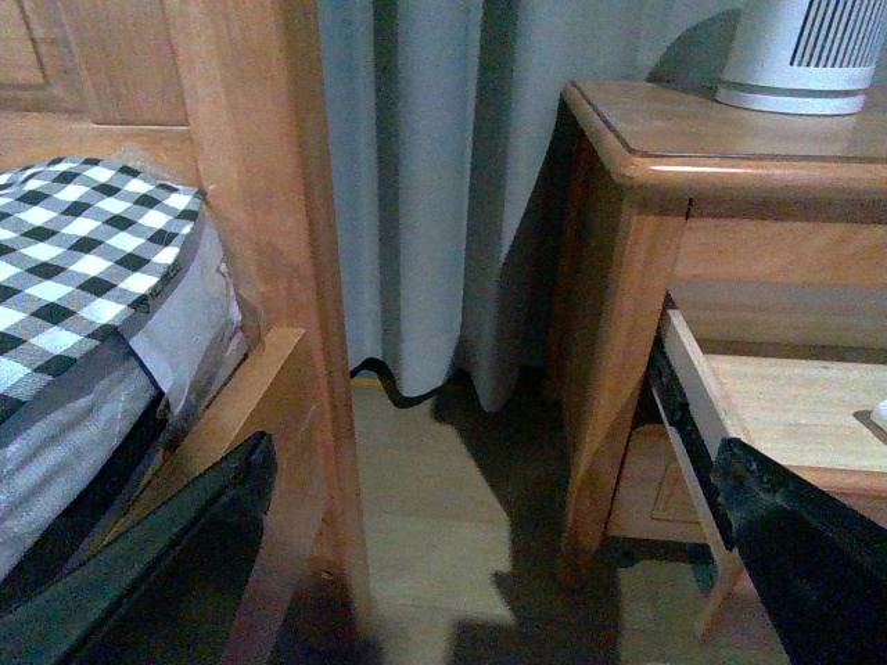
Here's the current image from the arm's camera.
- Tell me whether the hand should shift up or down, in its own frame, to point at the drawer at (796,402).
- Go down.
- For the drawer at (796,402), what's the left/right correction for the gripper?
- Estimate: 24.0 centimetres right.
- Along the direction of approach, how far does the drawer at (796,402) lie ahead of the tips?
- Something like 23.5 centimetres.
